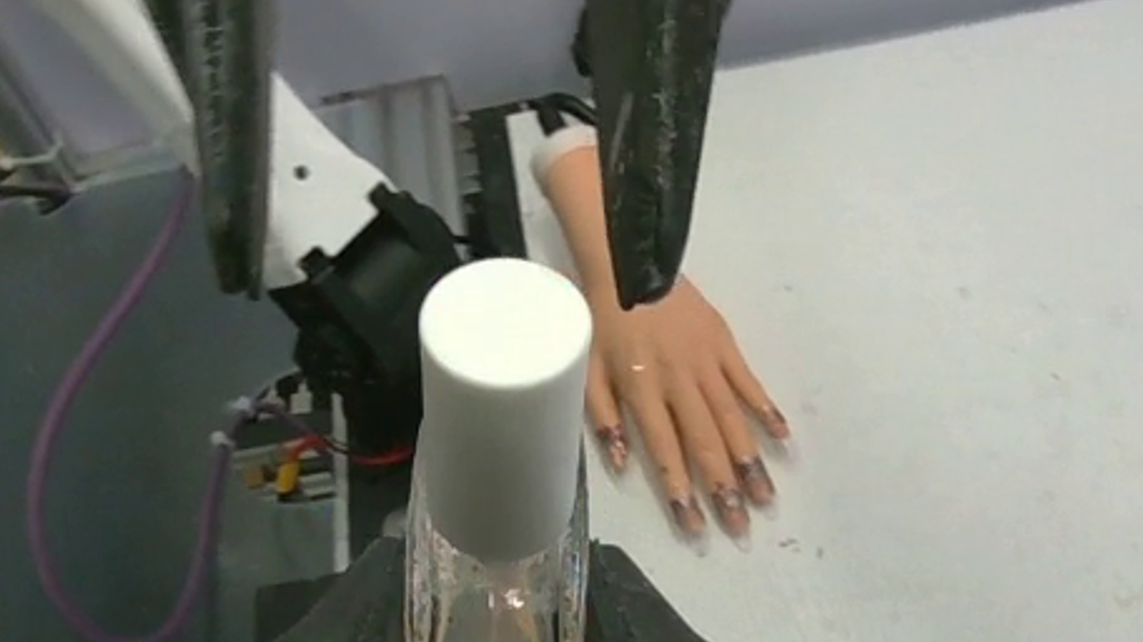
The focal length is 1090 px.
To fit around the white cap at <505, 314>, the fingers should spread 1.4 cm.
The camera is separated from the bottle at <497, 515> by 10.6 cm.
